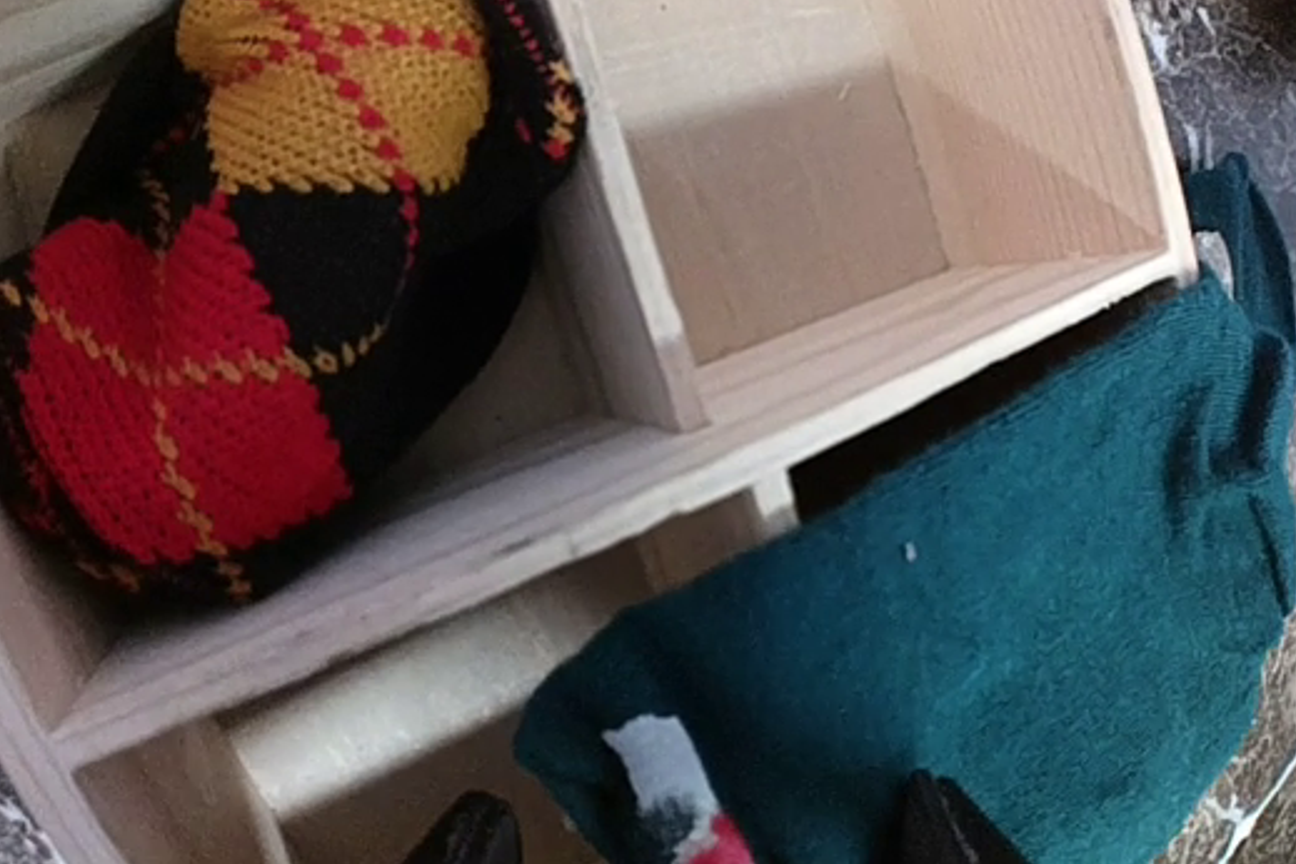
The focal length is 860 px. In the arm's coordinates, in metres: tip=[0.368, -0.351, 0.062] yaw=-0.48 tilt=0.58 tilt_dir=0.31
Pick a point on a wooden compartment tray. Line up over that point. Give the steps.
Wooden compartment tray: at (877, 163)
Where the gripper would land: (707, 819)
Offset right in the picture ≈ 0.056 m
Offset up in the picture ≈ 0.088 m
Picture right, in the arm's axes = (cos(yaw), sin(yaw)) = (cos(-0.48), sin(-0.48)) = (0.887, -0.462)
Picture up, in the arm's axes = (-sin(yaw), cos(yaw)) = (0.462, 0.887)
Move = offset right × picture right + offset up × picture up = 0.056 × (0.887, -0.462) + 0.088 × (0.462, 0.887) = (0.090, 0.052) m
Goal = tip + move = (0.368, -0.351) + (0.090, 0.052) = (0.458, -0.299) m
Distance to move = √(0.090² + 0.052²) = 0.104 m
Already lined up (within 0.02 m)? 0.104 ≥ 0.02, so no
